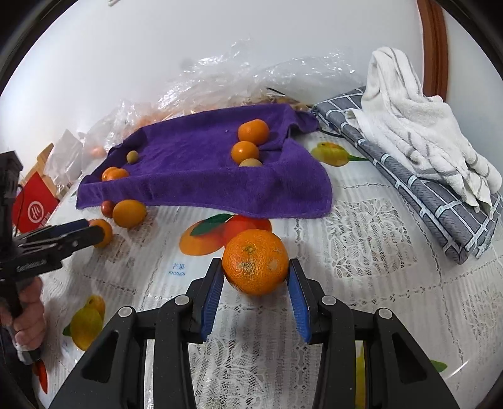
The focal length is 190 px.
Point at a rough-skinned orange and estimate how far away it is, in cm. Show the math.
Location: (255, 257)
Edges: (225, 275), (285, 248)
Size in the image = sqrt((285 - 225)^2 + (275 - 248)^2) = 66 px
Physical size ≈ 3.8 cm
Depth = focal length * physical size / size in the image = 190 * 3.8 / 66 = 10.9 cm
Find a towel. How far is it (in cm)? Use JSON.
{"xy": [185, 165], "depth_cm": 25.3}
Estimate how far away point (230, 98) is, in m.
0.325
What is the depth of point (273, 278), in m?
0.102
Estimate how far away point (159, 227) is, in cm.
18.5
